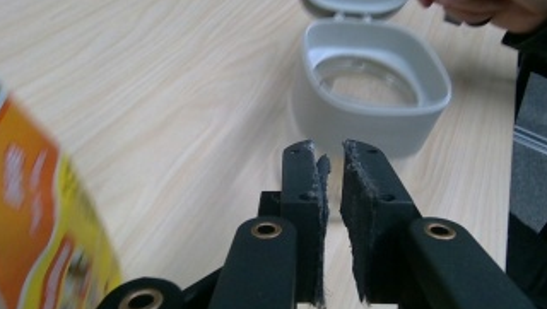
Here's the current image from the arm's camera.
Estimate depth: the spot at column 448, row 260. I need it in centimetres.
Answer: 6.0 cm
Tell me how far it is between the spot at column 274, row 41 and the spot at column 146, row 292. I need it in centimetres.
Answer: 33.8 cm
Is it the spot at column 84, row 113 or the spot at column 274, row 41 that's farther from the camera?
Answer: the spot at column 274, row 41
Find the depth of the spot at column 146, row 292. I need it in centimetres.
Answer: 5.8 cm
From the camera's point of view, is the spot at column 205, row 263 or the spot at column 5, row 86 farther away?
Answer: the spot at column 5, row 86
At what distance from the camera does the spot at column 99, row 154 appear, in centimetres?
Answer: 25.9 cm
